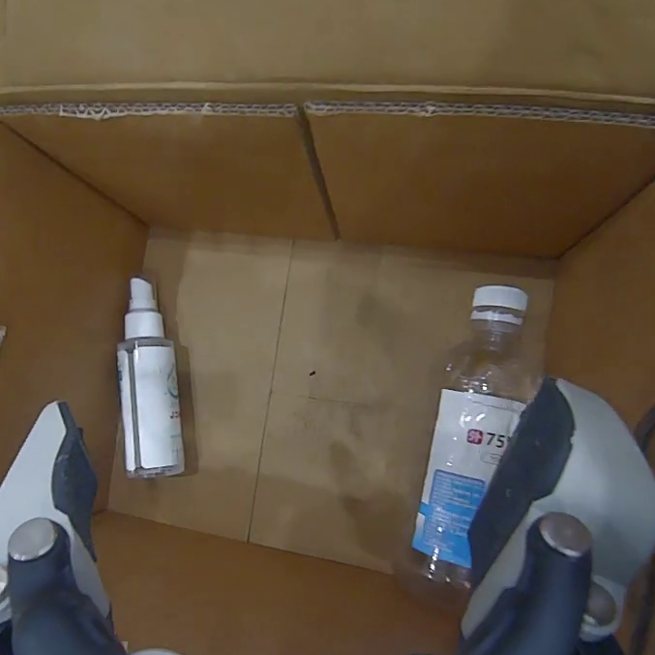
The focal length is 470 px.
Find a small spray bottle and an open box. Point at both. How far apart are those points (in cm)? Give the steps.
Small spray bottle: pixel (151, 398), depth ≈ 31.1 cm
Open box: pixel (432, 9), depth ≈ 13.5 cm
Offset in the image plane ≈ 18.6 cm
Depth offset = 31.1 − 13.5 = 17.6 cm
Total distance = √(offset in the image plane² + depth offset²) = √(18.6² + 17.6²) = 25.6 cm
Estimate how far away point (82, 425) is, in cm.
30.6
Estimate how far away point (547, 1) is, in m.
0.12
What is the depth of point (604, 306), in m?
0.22
